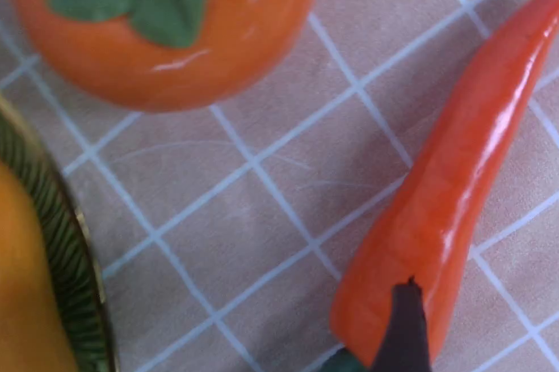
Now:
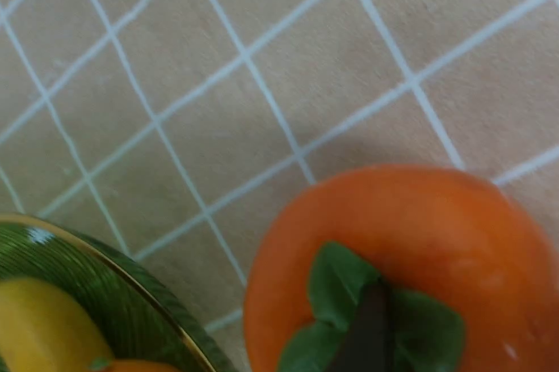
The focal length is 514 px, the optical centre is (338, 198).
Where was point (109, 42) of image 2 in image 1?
out of view
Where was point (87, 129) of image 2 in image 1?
out of view
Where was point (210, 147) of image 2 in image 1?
out of view
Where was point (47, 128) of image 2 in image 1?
out of view
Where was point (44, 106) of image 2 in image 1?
out of view
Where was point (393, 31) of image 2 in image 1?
out of view
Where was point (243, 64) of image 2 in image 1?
out of view
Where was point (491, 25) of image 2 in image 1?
out of view
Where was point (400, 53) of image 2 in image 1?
out of view
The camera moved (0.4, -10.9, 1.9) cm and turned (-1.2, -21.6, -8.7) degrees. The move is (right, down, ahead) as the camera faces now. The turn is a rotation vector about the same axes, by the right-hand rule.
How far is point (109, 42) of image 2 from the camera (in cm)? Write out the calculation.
Match in image 1: out of view, so can't triangulate
Estimated depth ≈ 22.9 cm
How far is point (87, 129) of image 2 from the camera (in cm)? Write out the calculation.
Match in image 1: out of view, so can't triangulate
Estimated depth ≈ 24.3 cm
